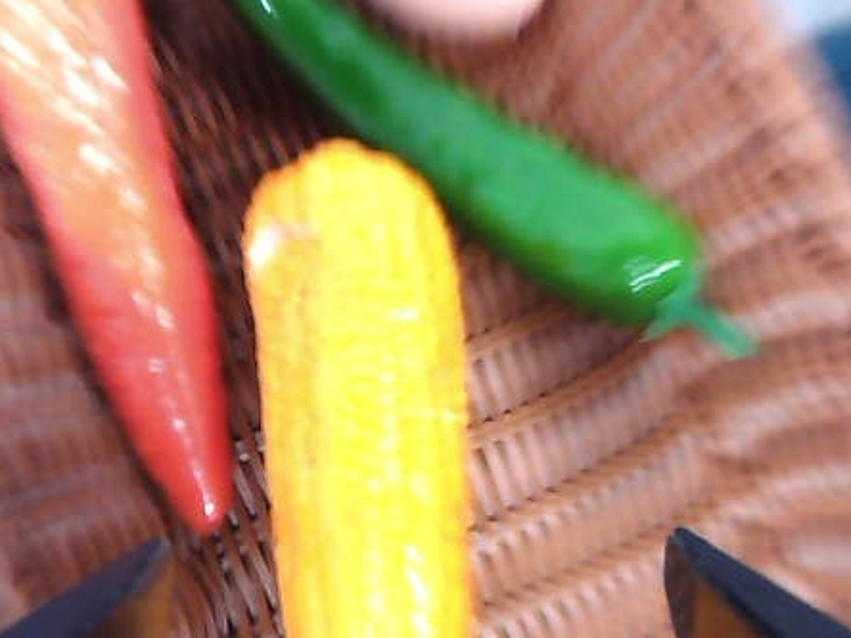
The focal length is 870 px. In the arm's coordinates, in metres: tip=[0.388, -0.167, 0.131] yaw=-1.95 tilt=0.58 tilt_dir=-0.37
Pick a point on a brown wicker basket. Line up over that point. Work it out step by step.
Brown wicker basket: pixel (840, 456)
Where the gripper would land: (431, 554)
Gap right in the image ≈ 0.091 m
Gap up in the image ≈ 0.020 m
Image right, in the arm's axes = (cos(yaw), sin(yaw)) = (cos(-1.95), sin(-1.95)) = (-0.370, -0.929)
Image up, in the arm's axes = (-sin(yaw), cos(yaw)) = (0.929, -0.370)
Move = gap right × image right + gap up × image up = 0.091 × (-0.370, -0.929) + 0.020 × (0.929, -0.370) = (-0.015, -0.092) m
Goal = tip + move = (0.388, -0.167) + (-0.015, -0.092) = (0.373, -0.259) m
Distance to move = √((-0.015)² + (-0.092)²) = 0.093 m
Already lined up (within 0.02 m)? 0.093 ≥ 0.02, so no
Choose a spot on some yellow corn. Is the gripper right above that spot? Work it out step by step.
Yellow corn: pixel (351, 259)
Where the gripper would land: (431, 554)
Gap right in the image ≈ -0.016 m
Gap up in the image ≈ 0.059 m
Image right, in the arm's axes = (cos(yaw), sin(yaw)) = (cos(-1.95), sin(-1.95)) = (-0.370, -0.929)
Image up, in the arm's axes = (-sin(yaw), cos(yaw)) = (0.929, -0.370)
Move = gap right × image right + gap up × image up = -0.016 × (-0.370, -0.929) + 0.059 × (0.929, -0.370) = (0.061, -0.007) m
Goal = tip + move = (0.388, -0.167) + (0.061, -0.007) = (0.449, -0.174) m
Distance to move = √(0.061² + (-0.007)²) = 0.061 m
Lined up (within 0.02 m)? 0.061 ≥ 0.02, so no
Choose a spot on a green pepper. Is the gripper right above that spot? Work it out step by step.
Green pepper: pixel (581, 227)
Where the gripper would land: (431, 554)
Gap right in the image ≈ 0.035 m
Gap up in the image ≈ 0.073 m
Image right, in the arm's axes = (cos(yaw), sin(yaw)) = (cos(-1.95), sin(-1.95)) = (-0.370, -0.929)
Image up, in the arm's axes = (-sin(yaw), cos(yaw)) = (0.929, -0.370)
Move = gap right × image right + gap up × image up = 0.035 × (-0.370, -0.929) + 0.073 × (0.929, -0.370) = (0.055, -0.060) m
Goal = tip + move = (0.388, -0.167) + (0.055, -0.060) = (0.443, -0.227) m
Distance to move = √(0.055² + (-0.060)²) = 0.081 m
Lined up (within 0.02 m)? 0.081 ≥ 0.02, so no
